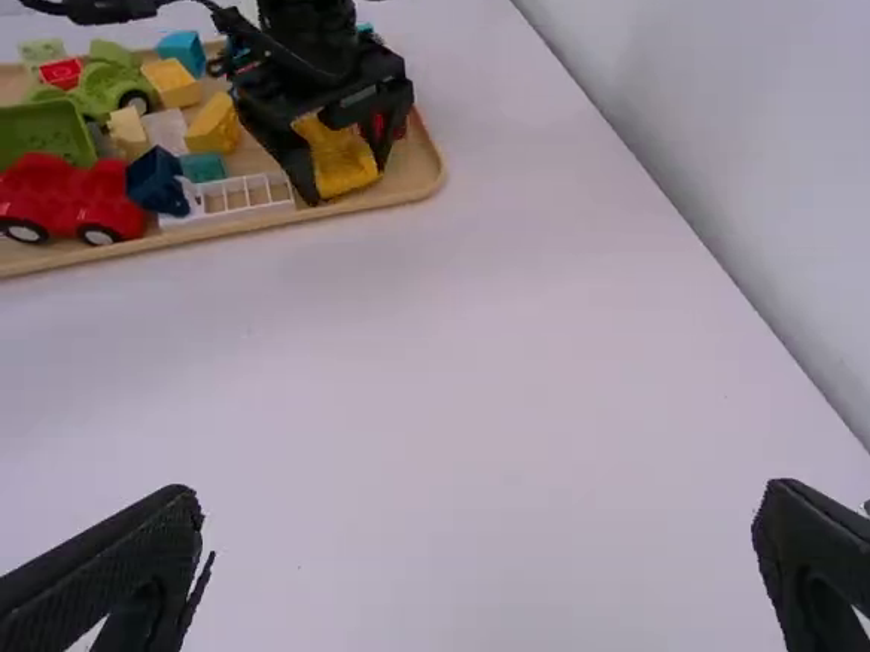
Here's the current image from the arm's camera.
Distance of the shallow tan wooden tray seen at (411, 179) from the gripper fingertips? No need to be exact. About 0.42 m
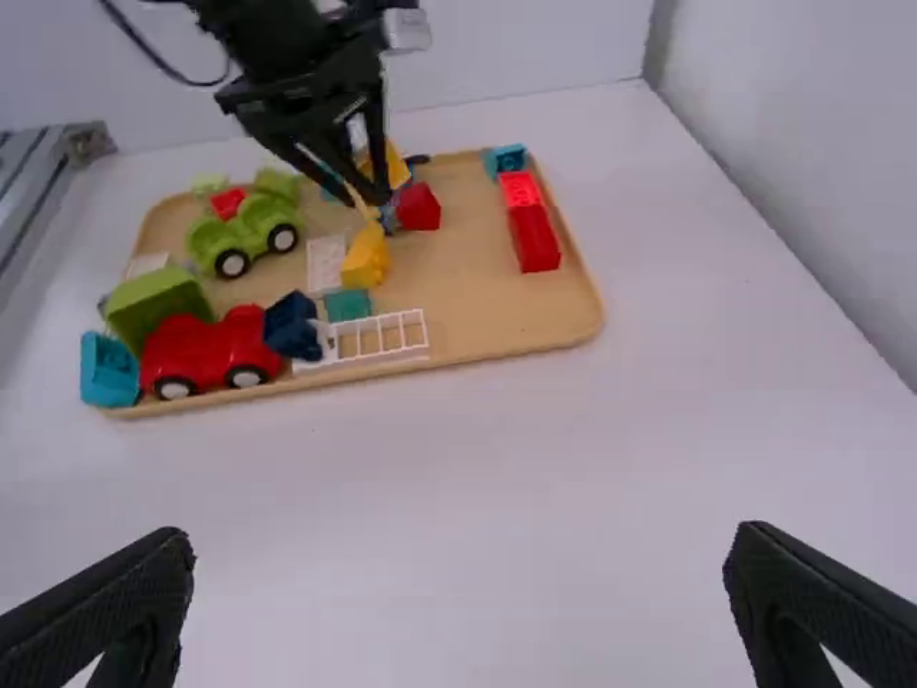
Distance of the wooden tray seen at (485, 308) from the gripper fingertips? No need to be exact. About 0.35 m
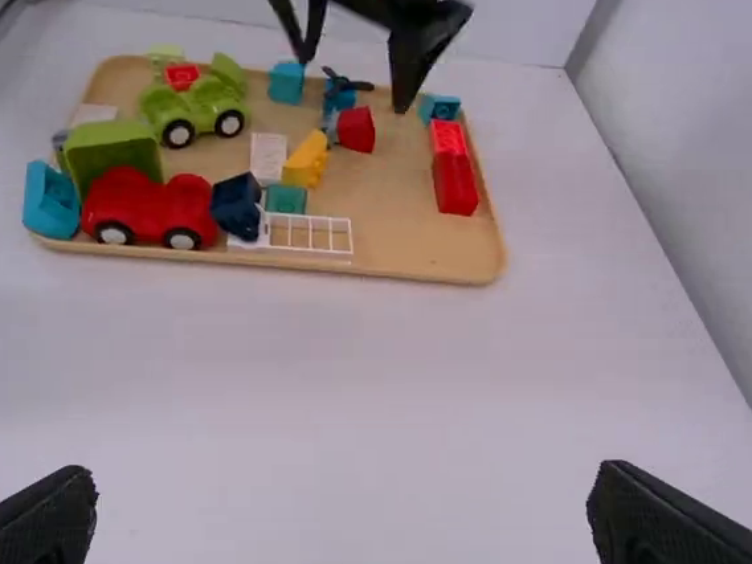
Distance of the paler yellow block from the gripper fingertips? No need to be exact. About 0.37 m
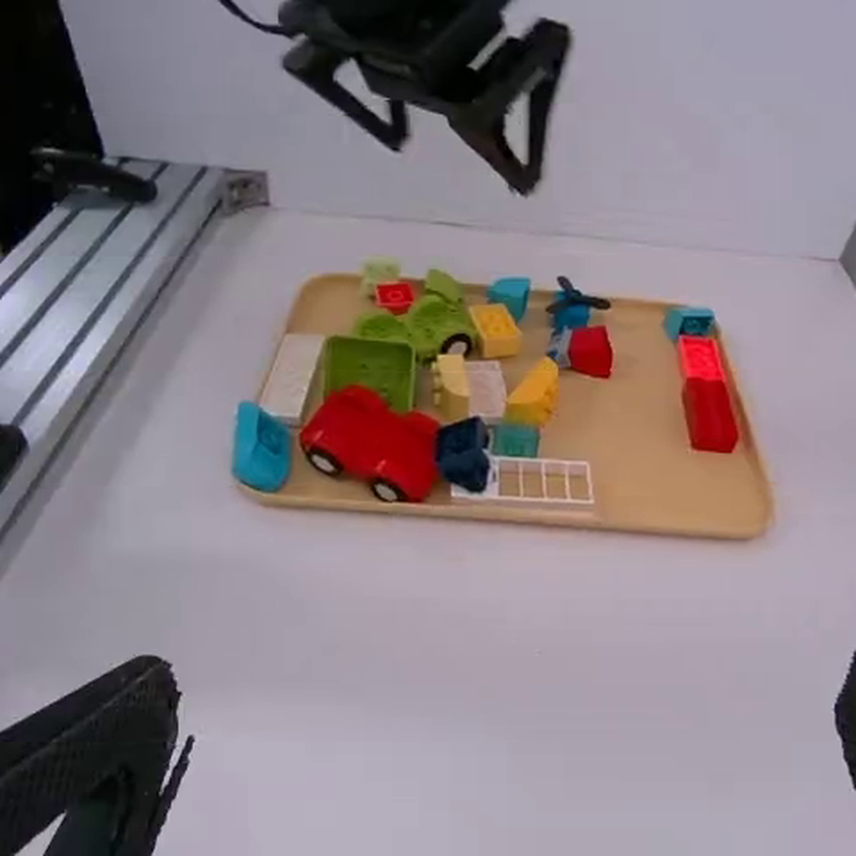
Distance of the red car seen at (357, 437) from the gripper fingertips? No need to be exact. About 0.38 m
